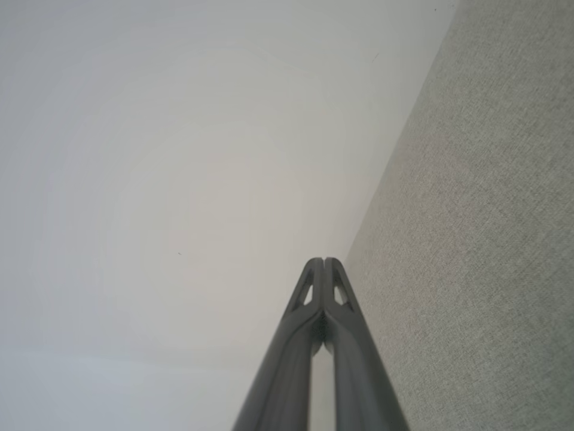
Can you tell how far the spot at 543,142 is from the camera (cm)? 13.1 centimeters.
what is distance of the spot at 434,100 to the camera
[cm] 26.0 centimeters.
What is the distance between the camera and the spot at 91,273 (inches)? 26.3 inches.
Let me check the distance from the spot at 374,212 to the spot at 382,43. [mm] 293 millimeters.
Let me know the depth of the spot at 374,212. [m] 0.356 meters.
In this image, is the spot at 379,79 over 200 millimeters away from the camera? Yes.
